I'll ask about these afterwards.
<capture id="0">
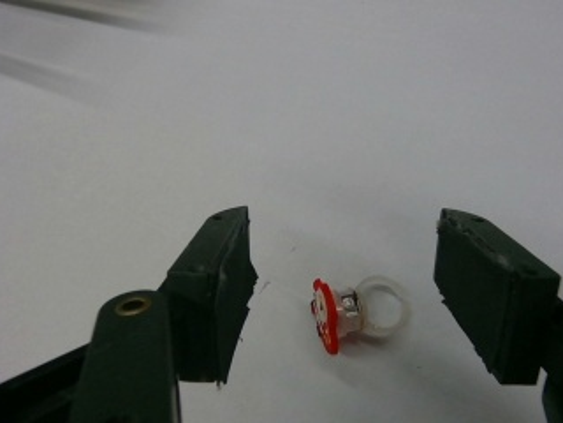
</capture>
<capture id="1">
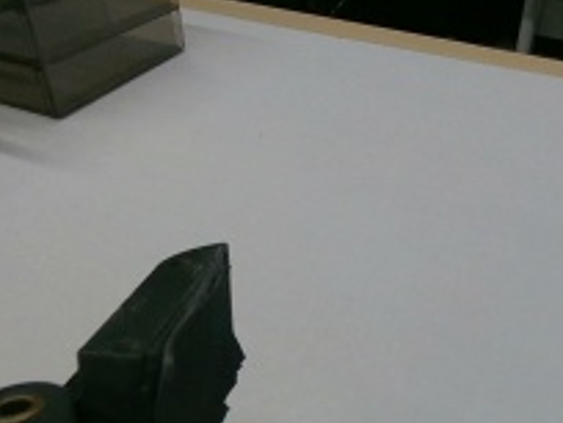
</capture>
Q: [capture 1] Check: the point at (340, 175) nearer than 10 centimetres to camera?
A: no
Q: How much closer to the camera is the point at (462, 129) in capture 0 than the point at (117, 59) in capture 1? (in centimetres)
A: 26.2
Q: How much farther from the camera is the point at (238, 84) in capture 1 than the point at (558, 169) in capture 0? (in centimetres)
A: 29.2
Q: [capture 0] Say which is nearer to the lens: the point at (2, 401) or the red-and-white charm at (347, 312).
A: point at (2, 401)
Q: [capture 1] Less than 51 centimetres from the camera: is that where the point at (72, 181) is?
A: yes
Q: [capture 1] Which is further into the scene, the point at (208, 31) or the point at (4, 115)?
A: point at (208, 31)
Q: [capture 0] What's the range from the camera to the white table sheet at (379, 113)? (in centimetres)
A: 18.4
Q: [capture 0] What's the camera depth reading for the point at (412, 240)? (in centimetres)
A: 14.6
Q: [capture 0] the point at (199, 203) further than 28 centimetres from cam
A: no
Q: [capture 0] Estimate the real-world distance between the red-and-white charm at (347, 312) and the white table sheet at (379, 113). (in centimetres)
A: 10.5
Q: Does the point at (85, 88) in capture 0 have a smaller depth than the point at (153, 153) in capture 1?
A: yes
